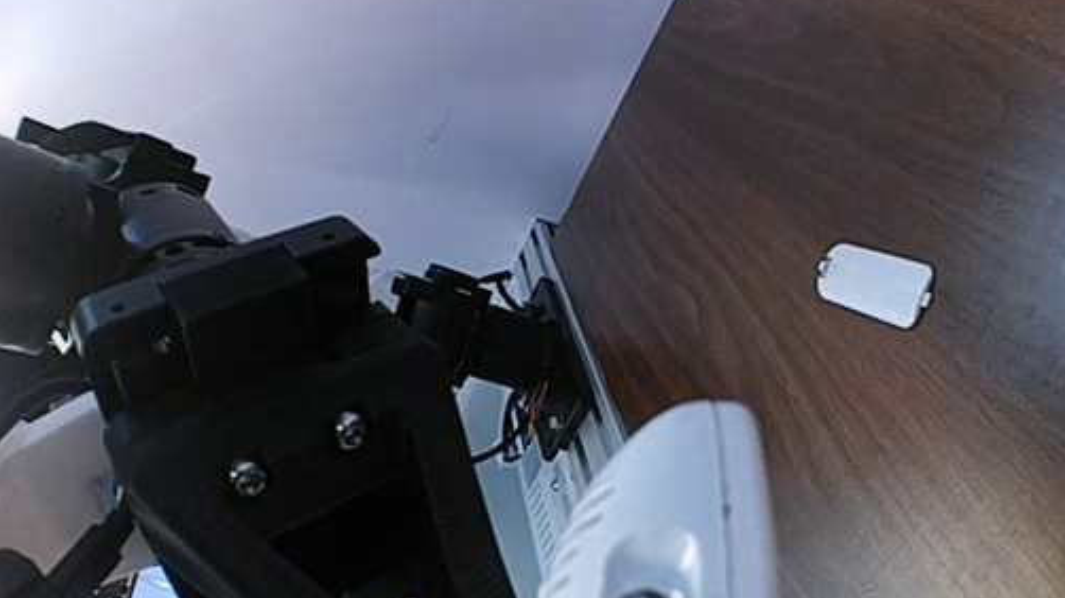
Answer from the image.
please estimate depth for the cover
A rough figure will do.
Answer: Maybe 301 mm.
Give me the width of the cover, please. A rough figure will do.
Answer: Roughly 30 mm.
